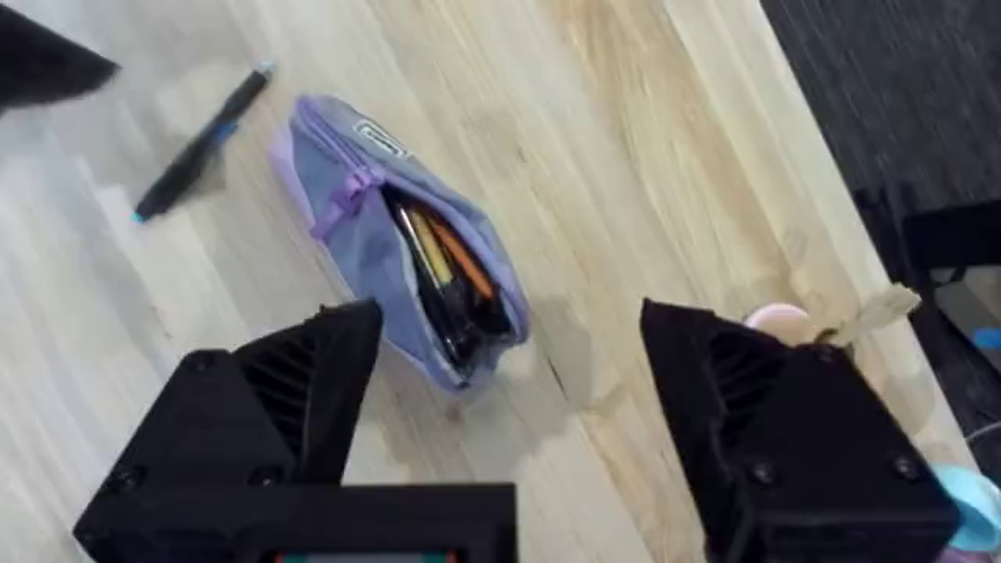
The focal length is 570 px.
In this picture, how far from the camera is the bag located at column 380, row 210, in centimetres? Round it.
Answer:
It's roughly 32 centimetres from the lens.
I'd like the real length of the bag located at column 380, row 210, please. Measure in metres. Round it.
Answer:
Roughly 0.21 metres at its longest.
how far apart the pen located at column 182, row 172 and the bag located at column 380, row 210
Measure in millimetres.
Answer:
About 173 millimetres, straight-line.
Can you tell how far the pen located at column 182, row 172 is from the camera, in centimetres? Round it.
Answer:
The depth is 40 centimetres.
